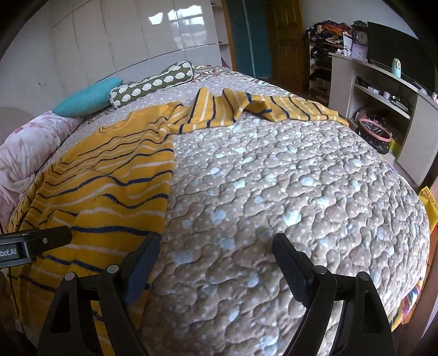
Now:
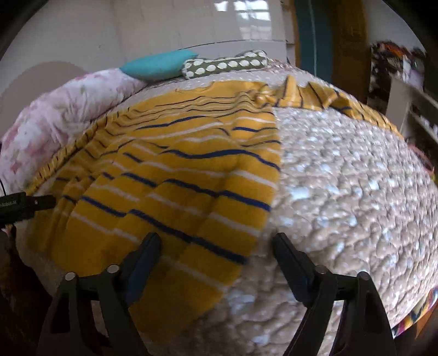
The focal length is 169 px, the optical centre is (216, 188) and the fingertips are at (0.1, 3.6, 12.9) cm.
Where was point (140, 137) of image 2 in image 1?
[61, 203]
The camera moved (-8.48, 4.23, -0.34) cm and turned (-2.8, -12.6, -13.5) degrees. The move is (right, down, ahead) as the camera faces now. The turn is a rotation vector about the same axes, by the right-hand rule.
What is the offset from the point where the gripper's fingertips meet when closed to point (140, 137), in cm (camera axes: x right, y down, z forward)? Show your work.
In image 1: (61, 203)
Lens distortion: noticeable, but triangulation still works here
Corrected for the turn = (61, 203) rotated by (2.8, 12.6, 13.5) degrees = (120, 166)
Disparity in y = 166 - 137 = 29 px
Pixels from centre = 166 - 188 = -22 px
Depth = (focal length * move down - pixels from centre * move ahead) / disparity = (169 * 4.23 - (-22) * (-0.34)) / 29 = (714.87 - 7.48) / 29 = 707.39 / 29 = 24.4 cm
Right of the camera ≈ -12.3 cm
Down from the camera ≈ -8.3 cm
From the fingertips = (right, down, depth) - fingertips = (-12.3, -8.3, 24.4) - (0.1, 3.6, 12.9) = (-12.4, -11.9, 11.5) cm
Between the fingers? no
